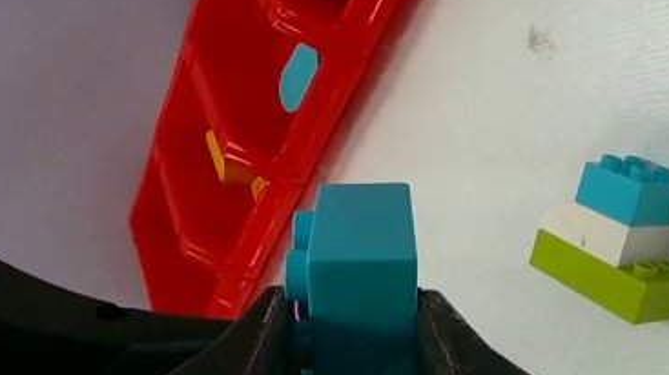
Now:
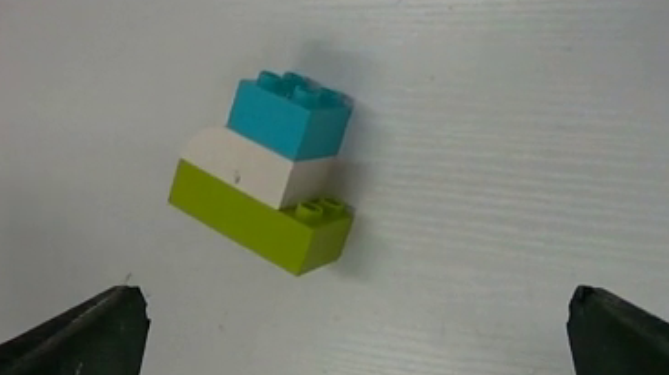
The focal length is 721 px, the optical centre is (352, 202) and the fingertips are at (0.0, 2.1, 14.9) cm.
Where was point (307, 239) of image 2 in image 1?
[641, 292]
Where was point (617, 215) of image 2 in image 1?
out of view
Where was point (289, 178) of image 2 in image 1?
[625, 240]
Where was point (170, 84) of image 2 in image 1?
[534, 172]
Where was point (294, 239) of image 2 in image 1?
[630, 292]
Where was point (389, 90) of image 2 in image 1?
out of view
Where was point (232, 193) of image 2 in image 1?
[579, 255]
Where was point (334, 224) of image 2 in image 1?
out of view
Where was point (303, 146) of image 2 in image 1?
[637, 214]
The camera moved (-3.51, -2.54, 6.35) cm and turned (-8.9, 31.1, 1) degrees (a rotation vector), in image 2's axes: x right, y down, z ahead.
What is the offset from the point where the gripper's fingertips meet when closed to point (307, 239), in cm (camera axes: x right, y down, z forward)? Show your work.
In image 1: (641, 292)
Lens distortion: small
Without the rotation = (641, 292) rotated by (8.9, -31.1, -1) degrees = (234, 173)
Parallax in x = 234 - 307 = -73 px
Pixels from centre = 234 - 352 = -118 px
Depth = (focal length * move right - pixels from centre * move ahead) / parallax = (721 * (-3.51) - (-118) * 6.35) / (-73) = (-2530.71 - (-749.3)) / (-73) = -1781.41 / (-73) = 24.4 cm
Right of the camera = (x - centre x) * depth / focal length = (307 - 352) * 24.4 / 721 = -1.5 cm
Down from the camera = (y - centre y) * depth / focal length = (239 - 202) * 24.4 / 721 = 1.3 cm
Offset = (right, down, depth) - fingertips = (-1.5, 1.3, 24.4) - (0.0, 2.1, 14.9) = (-1.5, -0.8, 9.5) cm
Between the fingers? no
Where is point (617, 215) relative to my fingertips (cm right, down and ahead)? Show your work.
In image 1: out of view, so can't triangulate
Estimated depth ≈ 23.3 cm
Right of the camera = (x - centre x) * depth / focal length = (617 - 352) * 23.3 / 721 = 8.6 cm
Down from the camera = (y - centre y) * depth / focal length = (215 - 202) * 23.3 / 721 = 0.4 cm
Offset = (right, down, depth) - fingertips = (8.6, 0.4, 23.3) - (0.0, 2.1, 14.9) = (8.6, -1.7, 8.4) cm
Between the fingers? no
